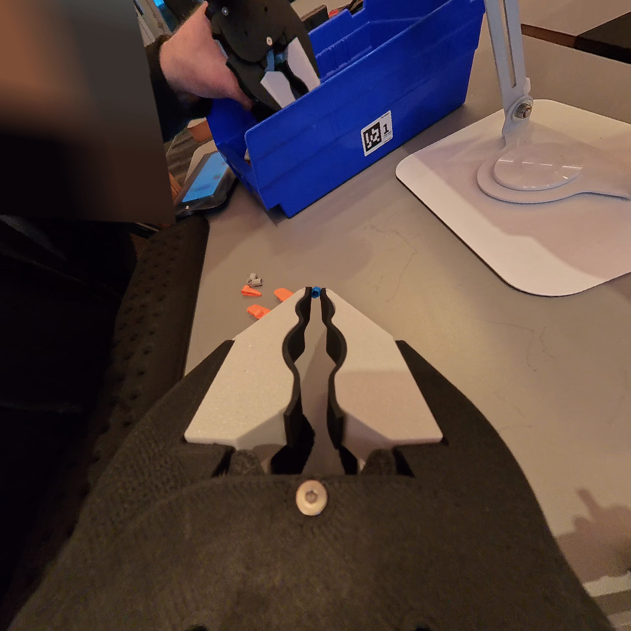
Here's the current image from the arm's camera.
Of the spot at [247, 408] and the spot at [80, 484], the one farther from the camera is the spot at [80, 484].
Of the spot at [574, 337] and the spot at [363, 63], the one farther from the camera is the spot at [363, 63].
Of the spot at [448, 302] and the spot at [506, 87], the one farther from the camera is the spot at [506, 87].
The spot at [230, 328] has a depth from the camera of 25.8 centimeters.
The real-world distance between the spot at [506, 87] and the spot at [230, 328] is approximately 33.5 centimeters.
